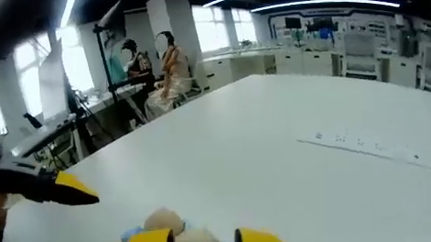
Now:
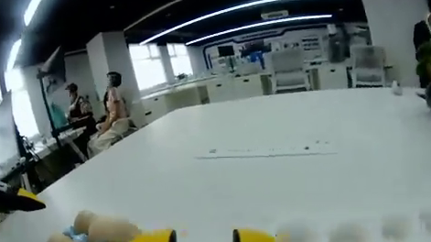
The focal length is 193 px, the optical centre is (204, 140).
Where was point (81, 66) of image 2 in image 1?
[141, 23]
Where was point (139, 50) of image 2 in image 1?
[203, 12]
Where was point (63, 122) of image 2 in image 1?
[122, 76]
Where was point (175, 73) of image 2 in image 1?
[239, 39]
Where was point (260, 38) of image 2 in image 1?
[327, 15]
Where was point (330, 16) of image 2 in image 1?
[398, 5]
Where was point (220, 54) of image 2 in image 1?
[287, 25]
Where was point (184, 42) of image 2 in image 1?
[249, 9]
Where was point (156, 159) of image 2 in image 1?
[244, 132]
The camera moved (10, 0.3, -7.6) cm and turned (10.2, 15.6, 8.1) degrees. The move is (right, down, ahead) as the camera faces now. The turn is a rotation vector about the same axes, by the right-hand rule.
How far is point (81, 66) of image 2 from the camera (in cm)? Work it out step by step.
In image 1: (141, 23)
Lens distortion: too large to triangulate
Depth by eye ≈ 409.6 cm
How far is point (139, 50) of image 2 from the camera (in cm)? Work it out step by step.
In image 1: (203, 12)
Lens distortion: too large to triangulate
Depth by eye ≈ 522.5 cm
